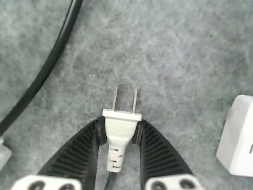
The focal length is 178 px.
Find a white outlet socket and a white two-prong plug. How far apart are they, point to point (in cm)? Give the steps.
White outlet socket: pixel (238, 136), depth: about 10.6 cm
White two-prong plug: pixel (119, 132), depth: about 11.1 cm
Offset across the image: about 7.1 cm
Depth offset = 11.1 - 10.6 = 0.5 cm
Distance = sqrt(offset across the image^2 + depth offset^2) = sqrt(7.1^2 + 0.5^2) = 7.1 cm
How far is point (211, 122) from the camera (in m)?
0.116
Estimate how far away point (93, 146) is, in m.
0.097
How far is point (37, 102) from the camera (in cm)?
10.7
